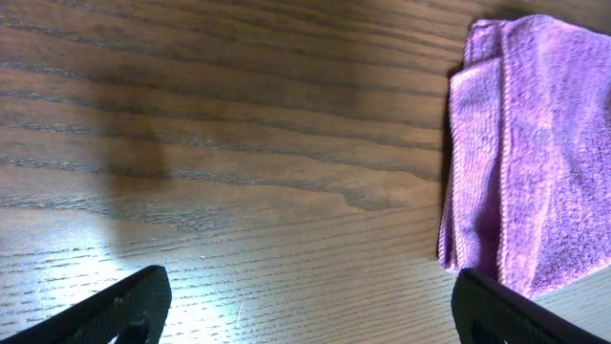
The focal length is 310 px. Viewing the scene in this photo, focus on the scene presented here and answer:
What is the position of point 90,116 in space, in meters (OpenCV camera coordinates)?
(-0.080, -0.021, 0.112)

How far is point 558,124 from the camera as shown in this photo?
188mm

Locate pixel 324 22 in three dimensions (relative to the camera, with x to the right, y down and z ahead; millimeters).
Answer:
(7, -68, 139)

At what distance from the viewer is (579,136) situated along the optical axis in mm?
199

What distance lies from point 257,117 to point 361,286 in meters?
0.107

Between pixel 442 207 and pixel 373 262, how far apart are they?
5.4 centimetres

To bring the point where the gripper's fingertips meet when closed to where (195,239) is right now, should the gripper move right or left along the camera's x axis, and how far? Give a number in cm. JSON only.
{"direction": "left", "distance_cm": 4.8}

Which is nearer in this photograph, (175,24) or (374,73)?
(175,24)

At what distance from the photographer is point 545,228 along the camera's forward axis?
186 mm

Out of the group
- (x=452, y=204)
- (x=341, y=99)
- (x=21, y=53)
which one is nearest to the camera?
(x=21, y=53)

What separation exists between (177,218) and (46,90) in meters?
0.064

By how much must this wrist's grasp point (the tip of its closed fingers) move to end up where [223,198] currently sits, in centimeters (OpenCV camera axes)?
(-3.6, -2.3, 4.0)

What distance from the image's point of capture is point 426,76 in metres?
0.165

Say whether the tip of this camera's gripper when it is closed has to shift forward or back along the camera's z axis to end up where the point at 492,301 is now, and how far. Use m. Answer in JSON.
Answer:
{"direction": "back", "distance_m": 0.021}

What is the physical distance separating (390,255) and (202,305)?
0.333 feet

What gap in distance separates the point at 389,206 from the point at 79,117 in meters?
0.145

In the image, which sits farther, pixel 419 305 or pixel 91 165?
pixel 419 305

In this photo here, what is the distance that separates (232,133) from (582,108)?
0.221 meters

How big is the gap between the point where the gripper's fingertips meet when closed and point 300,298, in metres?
0.069

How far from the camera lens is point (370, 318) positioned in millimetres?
177

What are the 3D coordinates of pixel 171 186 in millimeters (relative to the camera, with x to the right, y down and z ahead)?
(-56, 6, 127)

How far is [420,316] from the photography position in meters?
0.191

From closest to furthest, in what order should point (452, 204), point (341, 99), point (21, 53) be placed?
point (21, 53) → point (341, 99) → point (452, 204)

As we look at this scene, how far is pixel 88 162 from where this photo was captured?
0.114 meters

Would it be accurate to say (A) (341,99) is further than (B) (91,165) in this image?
Yes

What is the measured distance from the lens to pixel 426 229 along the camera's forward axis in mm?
182

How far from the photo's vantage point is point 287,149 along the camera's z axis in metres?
0.142
